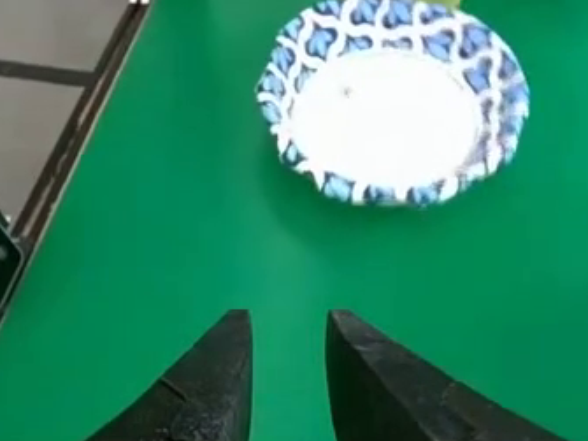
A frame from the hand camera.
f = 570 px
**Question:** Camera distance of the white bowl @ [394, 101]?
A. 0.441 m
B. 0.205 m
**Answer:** A

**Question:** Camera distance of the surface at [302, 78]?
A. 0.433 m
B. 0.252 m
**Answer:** A

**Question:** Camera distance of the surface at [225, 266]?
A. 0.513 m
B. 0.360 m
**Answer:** B

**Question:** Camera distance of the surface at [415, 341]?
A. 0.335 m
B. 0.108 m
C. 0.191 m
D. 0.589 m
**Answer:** A

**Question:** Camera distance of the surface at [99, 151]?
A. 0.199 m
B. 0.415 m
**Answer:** B

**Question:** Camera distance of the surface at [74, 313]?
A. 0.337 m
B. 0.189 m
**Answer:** A

